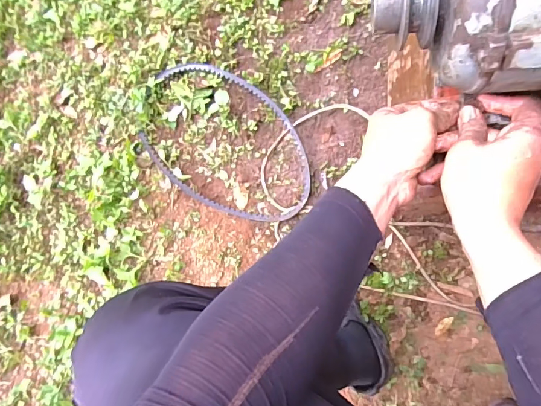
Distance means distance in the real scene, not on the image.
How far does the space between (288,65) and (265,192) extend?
0.245 metres

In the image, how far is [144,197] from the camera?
0.811 m

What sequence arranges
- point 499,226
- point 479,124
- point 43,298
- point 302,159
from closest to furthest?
1. point 499,226
2. point 479,124
3. point 302,159
4. point 43,298

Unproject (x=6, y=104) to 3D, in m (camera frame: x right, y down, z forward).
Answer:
(-0.537, -0.201, 0.832)

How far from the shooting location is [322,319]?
29.0 centimetres

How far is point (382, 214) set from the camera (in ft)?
1.147

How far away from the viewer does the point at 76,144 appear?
0.829 metres

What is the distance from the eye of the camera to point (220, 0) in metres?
0.798

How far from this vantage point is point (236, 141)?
0.789 meters

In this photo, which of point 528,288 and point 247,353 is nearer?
point 247,353

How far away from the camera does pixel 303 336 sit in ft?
0.910

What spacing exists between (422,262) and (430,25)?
494 millimetres

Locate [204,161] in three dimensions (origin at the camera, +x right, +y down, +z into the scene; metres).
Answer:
(-0.131, -0.084, 0.812)

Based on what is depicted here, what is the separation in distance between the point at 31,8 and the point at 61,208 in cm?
40.3

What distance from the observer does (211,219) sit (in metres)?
0.799

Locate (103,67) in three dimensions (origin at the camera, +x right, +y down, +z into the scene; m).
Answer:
(-0.336, -0.273, 0.821)

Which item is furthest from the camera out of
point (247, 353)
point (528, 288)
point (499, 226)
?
point (499, 226)

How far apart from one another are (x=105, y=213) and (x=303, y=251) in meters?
0.600

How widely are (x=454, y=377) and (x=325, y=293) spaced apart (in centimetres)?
54.8

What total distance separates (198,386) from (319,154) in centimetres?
58.1

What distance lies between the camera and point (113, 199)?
80.3 cm

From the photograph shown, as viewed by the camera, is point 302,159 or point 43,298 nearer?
point 302,159
